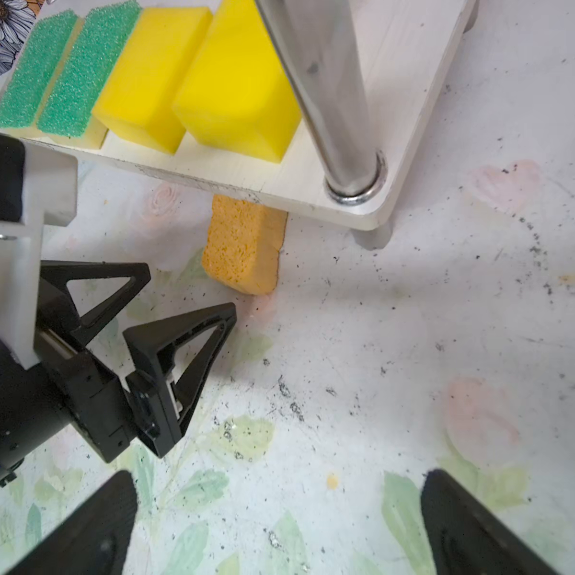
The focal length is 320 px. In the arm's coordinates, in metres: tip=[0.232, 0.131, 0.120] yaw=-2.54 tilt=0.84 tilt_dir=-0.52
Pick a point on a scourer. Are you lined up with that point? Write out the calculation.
Scourer: at (132, 109)
Spot straight below the gripper: (357, 443)
Error right in the picture ≈ -0.115 m
Error up in the picture ≈ 0.198 m
Picture right, in the arm's axes = (cos(yaw), sin(yaw)) = (cos(-2.54), sin(-2.54)) = (-0.824, -0.566)
Picture up, in the arm's axes = (-sin(yaw), cos(yaw)) = (0.566, -0.824)
Move = error right · picture right + error up · picture up = -0.115 · (-0.824, -0.566) + 0.198 · (0.566, -0.824) = (0.207, -0.098) m
Target = tip + move = (0.232, 0.131) + (0.207, -0.098) = (0.439, 0.033) m
Distance to move = √(0.207² + (-0.098)²) = 0.229 m
Lined up (within 0.02 m)? 0.229 ≥ 0.02, so no
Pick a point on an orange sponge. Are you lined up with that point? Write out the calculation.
Orange sponge: at (247, 226)
Spot straight below the gripper: (357, 443)
Error right in the picture ≈ -0.062 m
Error up in the picture ≈ 0.135 m
Picture right, in the arm's axes = (cos(yaw), sin(yaw)) = (cos(-2.54), sin(-2.54)) = (-0.824, -0.566)
Picture up, in the arm's axes = (-sin(yaw), cos(yaw)) = (0.566, -0.824)
Move = error right · picture right + error up · picture up = -0.062 · (-0.824, -0.566) + 0.135 · (0.566, -0.824) = (0.127, -0.076) m
Target = tip + move = (0.232, 0.131) + (0.127, -0.076) = (0.359, 0.055) m
Distance to move = √(0.127² + (-0.076)²) = 0.148 m
Lined up (within 0.02 m)? 0.148 ≥ 0.02, so no
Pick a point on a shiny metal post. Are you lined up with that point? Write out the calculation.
Shiny metal post: at (311, 28)
Spot straight below the gripper: (357, 443)
Error right in the picture ≈ 0.025 m (measured in the arm's xy plane; from this camera angle, the point appears left of the landing spot)
Error up in the picture ≈ 0.115 m
Picture right, in the arm's axes = (cos(yaw), sin(yaw)) = (cos(-2.54), sin(-2.54)) = (-0.824, -0.566)
Picture up, in the arm's axes = (-sin(yaw), cos(yaw)) = (0.566, -0.824)
Move = error right · picture right + error up · picture up = 0.025 · (-0.824, -0.566) + 0.115 · (0.566, -0.824) = (0.044, -0.109) m
Target = tip + move = (0.232, 0.131) + (0.044, -0.109) = (0.276, 0.022) m
Distance to move = √(0.044² + (-0.109)²) = 0.118 m
Lined up (within 0.02 m)? 0.118 ≥ 0.02, so no
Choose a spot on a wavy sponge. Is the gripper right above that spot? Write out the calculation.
Wavy sponge: at (56, 30)
Spot straight below the gripper: (357, 443)
Error right in the picture ≈ -0.252 m
Error up in the picture ≈ 0.351 m
Picture right, in the arm's axes = (cos(yaw), sin(yaw)) = (cos(-2.54), sin(-2.54)) = (-0.824, -0.566)
Picture up, in the arm's axes = (-sin(yaw), cos(yaw)) = (0.566, -0.824)
Move = error right · picture right + error up · picture up = -0.252 · (-0.824, -0.566) + 0.351 · (0.566, -0.824) = (0.406, -0.147) m
Target = tip + move = (0.232, 0.131) + (0.406, -0.147) = (0.638, -0.016) m
Distance to move = √(0.406² + (-0.147)²) = 0.432 m
Lined up (within 0.02 m)? 0.432 ≥ 0.02, so no
